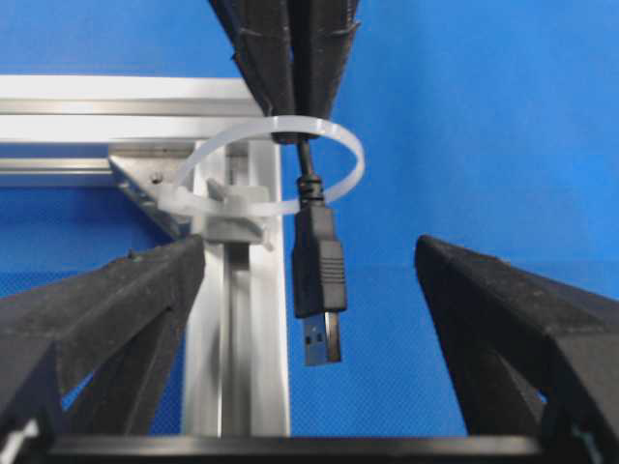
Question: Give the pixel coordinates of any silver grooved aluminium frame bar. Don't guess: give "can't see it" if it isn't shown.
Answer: (237,328)

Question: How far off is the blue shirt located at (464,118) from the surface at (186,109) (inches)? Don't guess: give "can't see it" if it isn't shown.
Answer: can't see it

